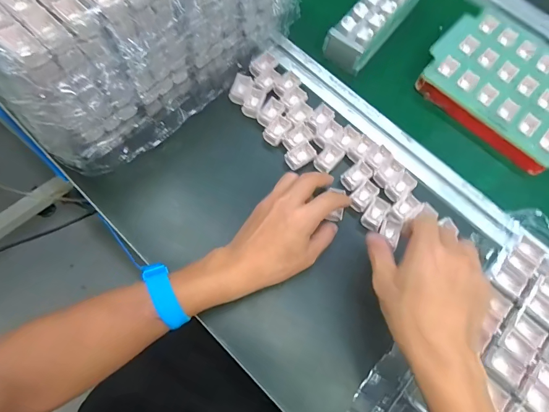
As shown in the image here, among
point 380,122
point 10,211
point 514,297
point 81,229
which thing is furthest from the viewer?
point 81,229

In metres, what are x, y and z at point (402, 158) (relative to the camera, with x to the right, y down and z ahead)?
(0.158, -0.059, 0.437)

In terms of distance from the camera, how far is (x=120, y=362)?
0.324m

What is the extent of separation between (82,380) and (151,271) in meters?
0.104

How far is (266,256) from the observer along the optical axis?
0.334 meters

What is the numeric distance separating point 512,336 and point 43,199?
3.719 feet

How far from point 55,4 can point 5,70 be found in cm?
7.5

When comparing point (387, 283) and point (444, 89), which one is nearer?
point (387, 283)

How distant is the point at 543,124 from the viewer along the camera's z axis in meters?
0.462

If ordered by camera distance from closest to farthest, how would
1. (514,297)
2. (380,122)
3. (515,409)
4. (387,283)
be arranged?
1. (387,283)
2. (515,409)
3. (514,297)
4. (380,122)

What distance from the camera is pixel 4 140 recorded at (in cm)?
135.5

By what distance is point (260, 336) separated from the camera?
1.242ft

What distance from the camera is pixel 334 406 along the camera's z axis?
34.6cm

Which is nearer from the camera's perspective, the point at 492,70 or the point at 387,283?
the point at 387,283

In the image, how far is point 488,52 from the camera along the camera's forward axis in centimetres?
49.9

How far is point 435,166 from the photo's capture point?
0.445 meters

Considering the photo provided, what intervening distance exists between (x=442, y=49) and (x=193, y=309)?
472 millimetres

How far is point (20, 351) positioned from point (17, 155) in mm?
1466

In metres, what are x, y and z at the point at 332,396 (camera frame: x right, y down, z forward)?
(0.058, 0.189, 0.351)

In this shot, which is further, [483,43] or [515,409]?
[483,43]

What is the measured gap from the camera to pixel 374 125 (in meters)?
0.455

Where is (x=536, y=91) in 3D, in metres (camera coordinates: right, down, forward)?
(0.355, -0.154, 0.480)

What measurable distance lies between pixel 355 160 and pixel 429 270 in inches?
7.13
